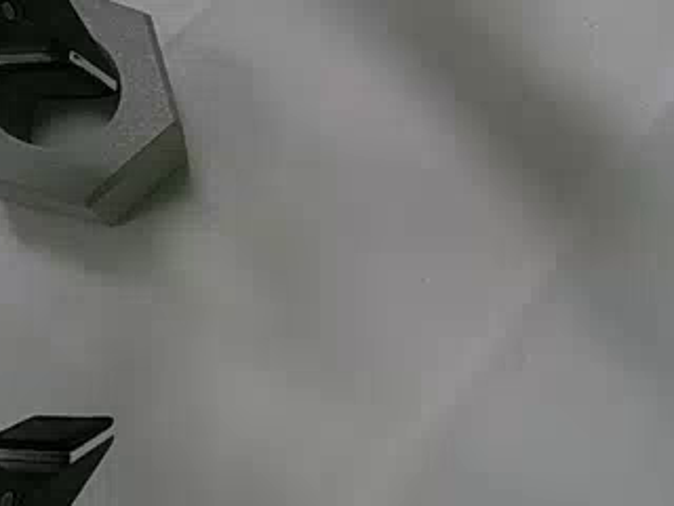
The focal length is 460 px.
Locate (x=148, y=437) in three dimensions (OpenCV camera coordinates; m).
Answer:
(-0.094, 0.092, 0.223)

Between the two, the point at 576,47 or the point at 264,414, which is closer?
the point at 264,414

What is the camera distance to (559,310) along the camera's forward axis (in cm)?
28.4

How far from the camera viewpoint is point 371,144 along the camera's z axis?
27.1 cm

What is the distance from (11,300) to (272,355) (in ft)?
0.43

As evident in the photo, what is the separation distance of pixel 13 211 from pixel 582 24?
1.217 feet

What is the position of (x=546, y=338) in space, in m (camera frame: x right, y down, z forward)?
(0.129, 0.053, 0.280)

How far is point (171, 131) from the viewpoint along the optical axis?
0.20 m

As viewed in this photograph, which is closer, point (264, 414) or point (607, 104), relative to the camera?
point (264, 414)

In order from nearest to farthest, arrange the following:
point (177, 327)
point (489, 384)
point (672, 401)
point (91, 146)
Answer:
1. point (91, 146)
2. point (177, 327)
3. point (489, 384)
4. point (672, 401)

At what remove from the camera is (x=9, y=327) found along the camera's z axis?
0.22 m

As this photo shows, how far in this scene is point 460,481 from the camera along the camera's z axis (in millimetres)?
257

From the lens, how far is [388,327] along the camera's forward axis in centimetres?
25.9

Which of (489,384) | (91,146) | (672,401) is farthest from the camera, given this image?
(672,401)

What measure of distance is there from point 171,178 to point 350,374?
0.473 feet

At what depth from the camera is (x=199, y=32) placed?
0.843 ft

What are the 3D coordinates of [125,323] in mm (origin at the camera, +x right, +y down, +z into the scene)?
(-107, 36, 228)

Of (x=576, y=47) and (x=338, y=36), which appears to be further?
(x=576, y=47)

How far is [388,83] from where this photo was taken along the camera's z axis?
0.913 feet

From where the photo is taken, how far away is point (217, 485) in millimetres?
227

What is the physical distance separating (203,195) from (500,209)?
0.18m

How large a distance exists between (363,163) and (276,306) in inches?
3.84

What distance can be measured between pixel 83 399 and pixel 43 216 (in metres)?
0.09
